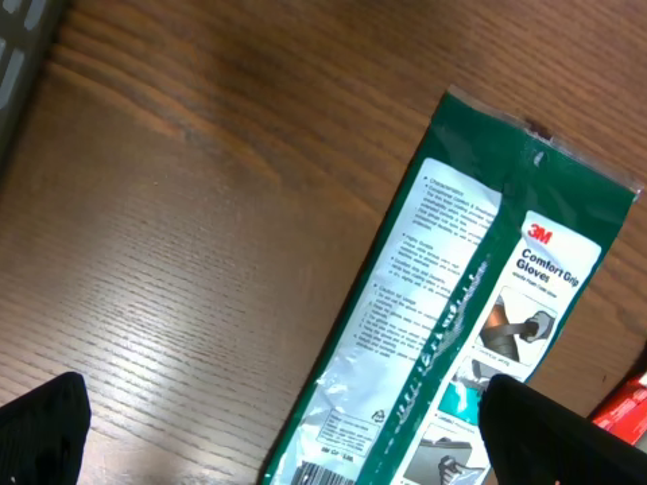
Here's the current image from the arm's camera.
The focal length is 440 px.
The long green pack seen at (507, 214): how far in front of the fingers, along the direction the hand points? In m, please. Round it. It's 0.16 metres.
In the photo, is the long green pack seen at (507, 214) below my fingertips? No.
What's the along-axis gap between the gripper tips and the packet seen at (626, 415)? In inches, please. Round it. Looks like 5 inches.
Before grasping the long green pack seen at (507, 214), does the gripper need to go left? no
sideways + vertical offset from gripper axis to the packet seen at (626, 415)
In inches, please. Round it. Go 9 inches right and 6 inches down.
